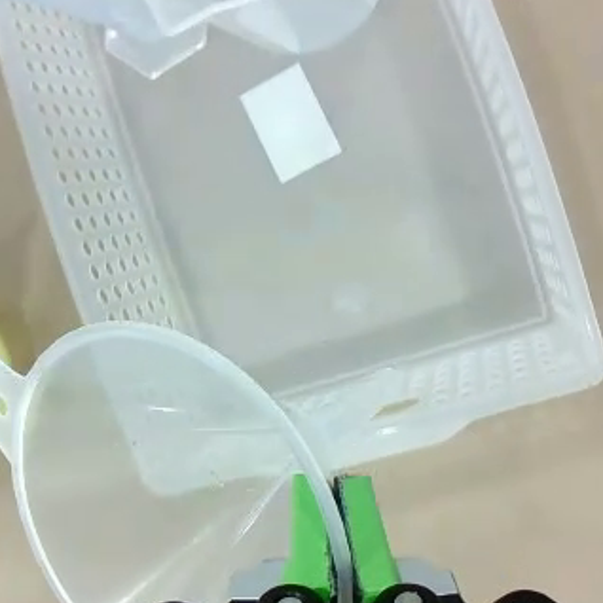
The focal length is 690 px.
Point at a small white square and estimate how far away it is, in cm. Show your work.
Pixel: (283, 107)
Edges: (260, 138), (321, 107)
Apparent span = √((321 − 260)² + (138 − 107)²) = 68 px
Physical span ≈ 3.5 cm
Distance from the camera = focal length × physical span / apparent span = 690 × 3.5 / 68 = 35.5 cm
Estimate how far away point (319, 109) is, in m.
0.33
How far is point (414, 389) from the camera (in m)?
0.32
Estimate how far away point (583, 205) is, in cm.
31.4
